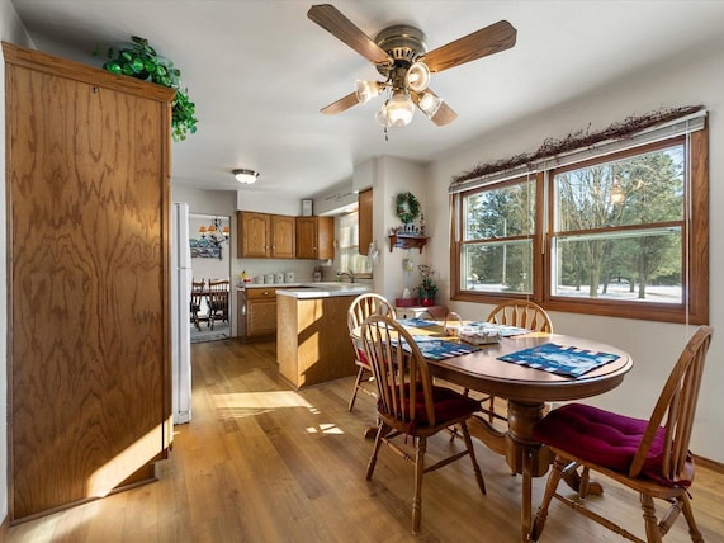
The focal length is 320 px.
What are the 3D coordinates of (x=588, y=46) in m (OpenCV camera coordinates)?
(1.29, -1.27, 1.77)

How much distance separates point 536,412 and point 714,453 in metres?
1.35

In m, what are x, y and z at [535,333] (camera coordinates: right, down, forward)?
(1.09, 0.38, 1.97)

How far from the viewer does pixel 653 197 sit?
2.07 m

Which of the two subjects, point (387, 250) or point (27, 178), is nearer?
point (27, 178)

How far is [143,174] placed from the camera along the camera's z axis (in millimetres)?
1785

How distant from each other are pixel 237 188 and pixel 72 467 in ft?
14.2

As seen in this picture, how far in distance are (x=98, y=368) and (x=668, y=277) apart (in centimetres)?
334

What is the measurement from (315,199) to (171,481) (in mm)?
4730

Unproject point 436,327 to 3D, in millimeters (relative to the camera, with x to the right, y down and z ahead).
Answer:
(513, 381, 2169)

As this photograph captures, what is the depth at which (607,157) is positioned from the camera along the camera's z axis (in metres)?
2.28

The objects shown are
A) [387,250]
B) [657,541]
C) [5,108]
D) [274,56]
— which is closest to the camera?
[657,541]

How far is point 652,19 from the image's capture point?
156 cm

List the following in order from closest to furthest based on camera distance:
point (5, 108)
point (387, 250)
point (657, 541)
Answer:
point (657, 541), point (5, 108), point (387, 250)

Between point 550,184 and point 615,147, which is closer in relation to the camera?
point 615,147

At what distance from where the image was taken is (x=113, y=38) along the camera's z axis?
1853mm

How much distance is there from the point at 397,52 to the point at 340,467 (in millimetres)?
2320

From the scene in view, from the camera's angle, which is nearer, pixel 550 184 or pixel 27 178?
pixel 27 178

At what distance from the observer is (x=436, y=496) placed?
164 centimetres

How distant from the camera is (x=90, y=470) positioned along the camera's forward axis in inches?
66.1

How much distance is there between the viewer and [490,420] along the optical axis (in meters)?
2.30

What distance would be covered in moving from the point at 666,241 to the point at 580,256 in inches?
21.3

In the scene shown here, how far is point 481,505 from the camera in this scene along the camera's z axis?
61.6 inches
